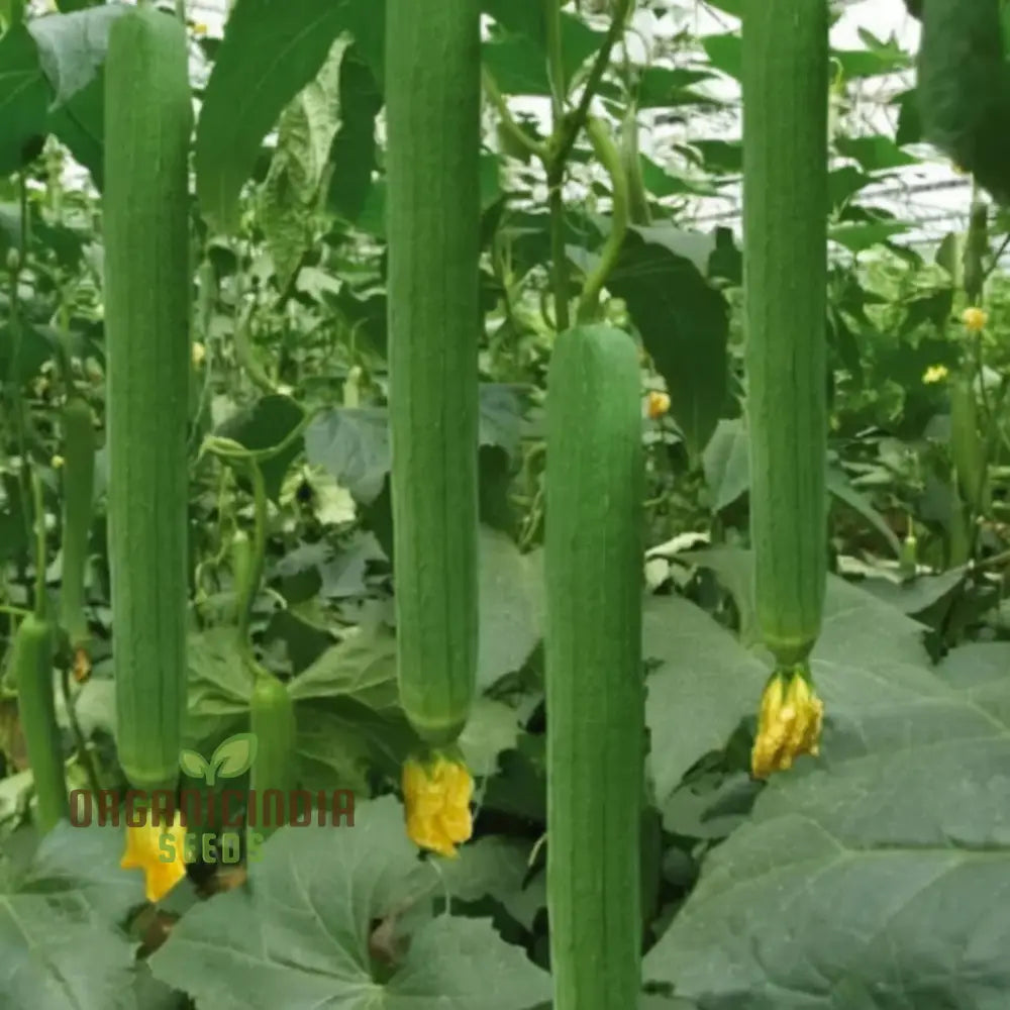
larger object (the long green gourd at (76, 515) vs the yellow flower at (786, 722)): The long green gourd
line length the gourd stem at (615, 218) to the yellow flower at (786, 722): 33 centimeters
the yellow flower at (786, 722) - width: 3 centimeters
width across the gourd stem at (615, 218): 1 centimeter
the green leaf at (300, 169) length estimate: 19 centimeters
